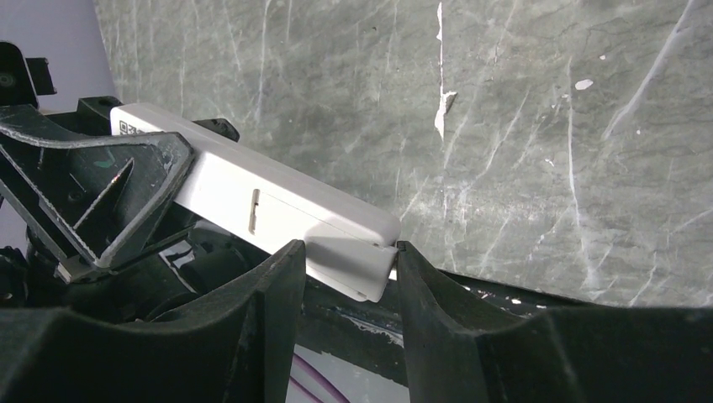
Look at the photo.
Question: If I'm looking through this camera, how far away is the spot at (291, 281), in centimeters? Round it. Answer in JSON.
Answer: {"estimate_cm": 12}

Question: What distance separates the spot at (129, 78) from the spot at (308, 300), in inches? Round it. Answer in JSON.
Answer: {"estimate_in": 15}

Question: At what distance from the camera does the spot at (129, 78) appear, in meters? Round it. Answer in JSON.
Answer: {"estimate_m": 0.49}

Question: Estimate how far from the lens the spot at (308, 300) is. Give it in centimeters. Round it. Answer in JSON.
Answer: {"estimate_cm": 39}

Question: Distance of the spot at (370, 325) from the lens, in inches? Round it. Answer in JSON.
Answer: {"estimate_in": 13}

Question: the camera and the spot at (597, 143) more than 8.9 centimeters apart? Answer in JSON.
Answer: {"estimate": true}

